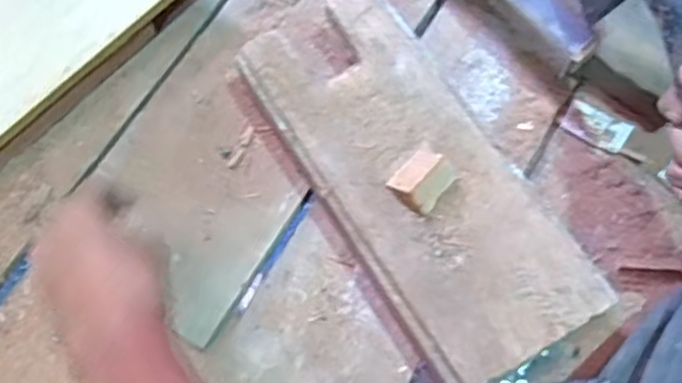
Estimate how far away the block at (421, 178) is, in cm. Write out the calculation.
Opposite edges: (444, 156), (403, 202)
True size ≈ 4.9 cm
Size in pixels = √((444 - 403)² + (202 - 156)²) = 62 px
Focal length ≈ 660 px
Depth = focal length × true size / size in pixels = 660 × 4.9 / 62 = 52.2 cm
